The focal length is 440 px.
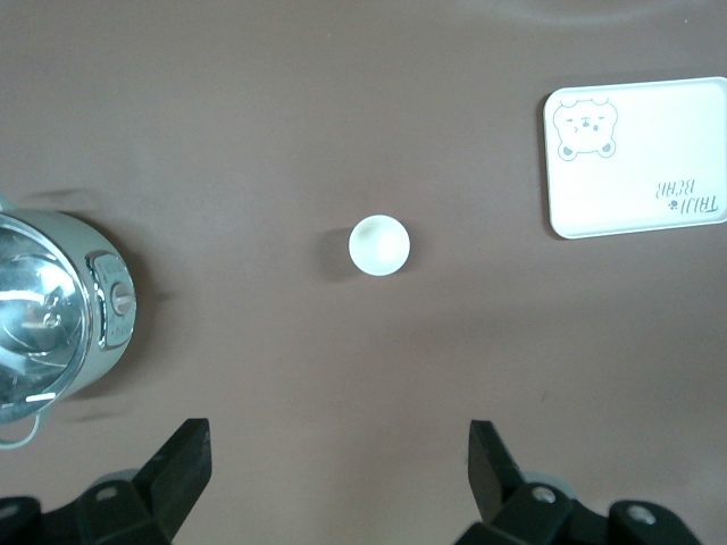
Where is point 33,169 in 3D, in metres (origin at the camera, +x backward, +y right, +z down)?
(-0.592, -0.452, -0.146)

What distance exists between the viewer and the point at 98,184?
1.973 feet

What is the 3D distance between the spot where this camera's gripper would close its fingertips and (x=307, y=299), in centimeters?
48.6

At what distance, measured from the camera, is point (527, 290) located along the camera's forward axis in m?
0.674

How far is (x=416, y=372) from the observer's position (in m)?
0.669

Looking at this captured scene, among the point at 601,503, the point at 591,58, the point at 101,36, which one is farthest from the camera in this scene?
the point at 601,503

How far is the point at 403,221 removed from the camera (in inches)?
25.49

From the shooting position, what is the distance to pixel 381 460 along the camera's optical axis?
2.216ft

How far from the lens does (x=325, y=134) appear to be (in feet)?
2.054

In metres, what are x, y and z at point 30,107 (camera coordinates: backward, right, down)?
(-0.585, -0.451, -0.228)

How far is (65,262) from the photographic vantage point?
0.479 m

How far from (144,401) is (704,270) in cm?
88.7

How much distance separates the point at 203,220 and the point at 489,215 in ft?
1.361

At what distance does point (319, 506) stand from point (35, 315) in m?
0.476

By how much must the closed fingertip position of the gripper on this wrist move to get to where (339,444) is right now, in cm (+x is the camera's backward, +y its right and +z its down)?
(-50.2, -3.2, 19.1)

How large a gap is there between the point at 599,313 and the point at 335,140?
1.595 ft

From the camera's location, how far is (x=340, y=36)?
2.023ft

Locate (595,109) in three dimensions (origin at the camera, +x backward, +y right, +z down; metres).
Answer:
(-0.657, 0.344, -0.253)

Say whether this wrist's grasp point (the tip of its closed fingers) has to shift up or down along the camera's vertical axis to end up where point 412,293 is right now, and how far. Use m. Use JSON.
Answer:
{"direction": "up", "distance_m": 0.038}

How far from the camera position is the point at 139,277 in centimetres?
61.7

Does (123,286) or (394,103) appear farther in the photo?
(394,103)

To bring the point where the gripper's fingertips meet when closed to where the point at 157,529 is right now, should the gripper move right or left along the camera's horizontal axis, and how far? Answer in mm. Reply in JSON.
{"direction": "left", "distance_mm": 32}

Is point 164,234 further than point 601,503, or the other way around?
point 601,503

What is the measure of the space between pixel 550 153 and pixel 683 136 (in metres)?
0.218

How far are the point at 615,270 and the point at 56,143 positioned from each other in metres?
0.834

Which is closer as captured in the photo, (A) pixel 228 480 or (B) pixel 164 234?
(B) pixel 164 234

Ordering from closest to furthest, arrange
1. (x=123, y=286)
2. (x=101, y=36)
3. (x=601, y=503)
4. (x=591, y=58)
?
(x=123, y=286) → (x=101, y=36) → (x=591, y=58) → (x=601, y=503)
